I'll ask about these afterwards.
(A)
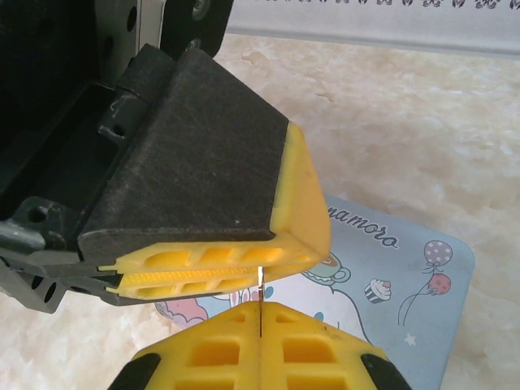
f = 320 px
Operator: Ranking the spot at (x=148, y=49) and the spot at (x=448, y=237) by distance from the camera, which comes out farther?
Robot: the spot at (x=448, y=237)
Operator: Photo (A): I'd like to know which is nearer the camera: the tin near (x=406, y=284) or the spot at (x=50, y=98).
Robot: the spot at (x=50, y=98)
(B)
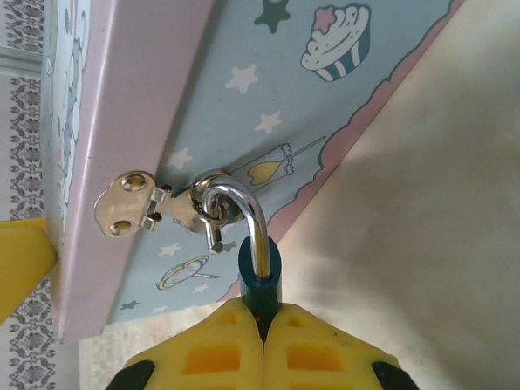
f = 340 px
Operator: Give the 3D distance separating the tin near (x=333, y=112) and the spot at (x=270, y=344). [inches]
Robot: 2.3in
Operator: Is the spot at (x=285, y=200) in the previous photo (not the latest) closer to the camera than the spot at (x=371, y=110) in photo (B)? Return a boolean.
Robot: true
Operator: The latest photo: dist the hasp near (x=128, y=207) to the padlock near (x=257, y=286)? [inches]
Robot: 1.4in
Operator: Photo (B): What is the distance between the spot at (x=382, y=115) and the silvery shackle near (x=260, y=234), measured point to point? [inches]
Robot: 1.9in
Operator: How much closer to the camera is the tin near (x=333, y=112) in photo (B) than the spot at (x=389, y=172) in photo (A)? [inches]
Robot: 9.2in
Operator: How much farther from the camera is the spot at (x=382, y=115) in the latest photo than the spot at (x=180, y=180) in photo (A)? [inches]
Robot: 1.3in
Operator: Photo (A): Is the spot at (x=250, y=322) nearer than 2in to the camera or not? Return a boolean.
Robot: false
